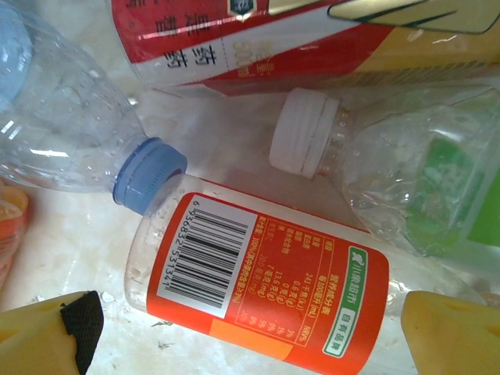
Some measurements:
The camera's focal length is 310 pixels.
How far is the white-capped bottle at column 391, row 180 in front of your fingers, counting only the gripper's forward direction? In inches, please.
0.9
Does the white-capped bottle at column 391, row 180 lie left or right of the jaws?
right
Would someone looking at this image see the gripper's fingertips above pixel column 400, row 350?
yes
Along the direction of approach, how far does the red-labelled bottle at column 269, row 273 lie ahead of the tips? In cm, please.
0.6
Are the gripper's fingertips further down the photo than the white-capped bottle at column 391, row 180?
yes
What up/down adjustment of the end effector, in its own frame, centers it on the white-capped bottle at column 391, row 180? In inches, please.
up 1.3
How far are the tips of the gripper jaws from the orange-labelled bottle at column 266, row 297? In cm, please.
0.5
